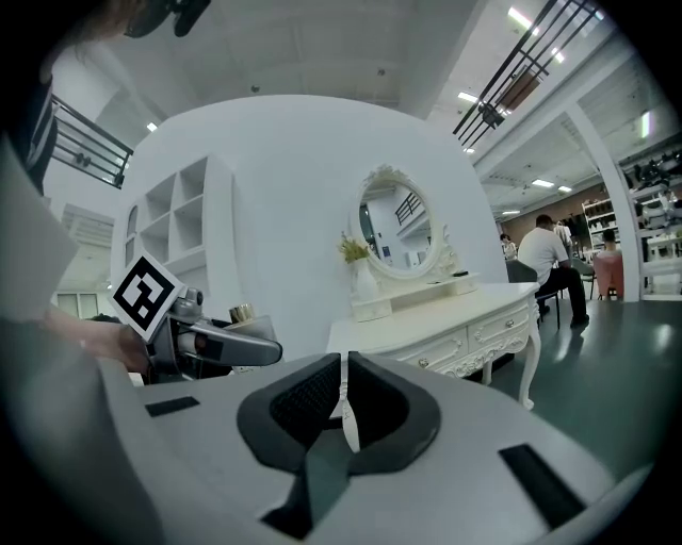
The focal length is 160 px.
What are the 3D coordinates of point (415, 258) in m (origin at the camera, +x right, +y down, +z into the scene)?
(0.436, -0.084, 0.909)

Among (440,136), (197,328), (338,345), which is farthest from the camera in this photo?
(440,136)

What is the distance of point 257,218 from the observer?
903 mm

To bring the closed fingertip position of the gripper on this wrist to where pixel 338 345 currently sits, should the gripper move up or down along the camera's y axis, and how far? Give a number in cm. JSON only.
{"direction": "down", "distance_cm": 19.0}

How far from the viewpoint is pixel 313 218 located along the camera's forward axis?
0.902 meters

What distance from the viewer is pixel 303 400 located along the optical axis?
6.4cm

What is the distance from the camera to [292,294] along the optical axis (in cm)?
88.1

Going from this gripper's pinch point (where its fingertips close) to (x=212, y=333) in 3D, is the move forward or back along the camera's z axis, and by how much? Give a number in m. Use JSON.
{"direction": "forward", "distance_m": 0.021}

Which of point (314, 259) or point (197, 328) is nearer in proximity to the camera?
point (197, 328)

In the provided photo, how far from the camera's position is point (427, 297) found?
0.829m

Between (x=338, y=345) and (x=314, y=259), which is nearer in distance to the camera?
(x=338, y=345)

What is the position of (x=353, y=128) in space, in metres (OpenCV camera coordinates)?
(0.083, -1.051, 0.942)

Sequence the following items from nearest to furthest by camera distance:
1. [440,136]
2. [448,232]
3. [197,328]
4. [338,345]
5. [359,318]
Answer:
[197,328] < [338,345] < [359,318] < [448,232] < [440,136]

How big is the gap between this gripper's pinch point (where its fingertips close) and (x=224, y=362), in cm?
11.8

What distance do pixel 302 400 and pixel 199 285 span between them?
1.212m

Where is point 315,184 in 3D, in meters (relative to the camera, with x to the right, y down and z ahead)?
(-0.159, -0.540, 0.913)

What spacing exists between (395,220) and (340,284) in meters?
0.517

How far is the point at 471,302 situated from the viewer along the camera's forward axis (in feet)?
1.859

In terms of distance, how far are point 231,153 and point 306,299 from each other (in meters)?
1.249

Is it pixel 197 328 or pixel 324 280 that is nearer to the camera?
pixel 197 328

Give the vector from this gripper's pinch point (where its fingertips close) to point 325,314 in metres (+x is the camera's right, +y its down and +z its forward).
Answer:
(-0.084, 0.182, 0.769)

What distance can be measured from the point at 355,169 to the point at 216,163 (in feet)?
2.941

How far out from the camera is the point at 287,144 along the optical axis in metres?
0.932

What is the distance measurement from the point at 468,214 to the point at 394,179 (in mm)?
579

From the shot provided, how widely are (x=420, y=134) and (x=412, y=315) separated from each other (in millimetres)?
1326

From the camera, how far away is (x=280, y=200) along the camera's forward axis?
0.908m

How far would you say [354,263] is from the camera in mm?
788
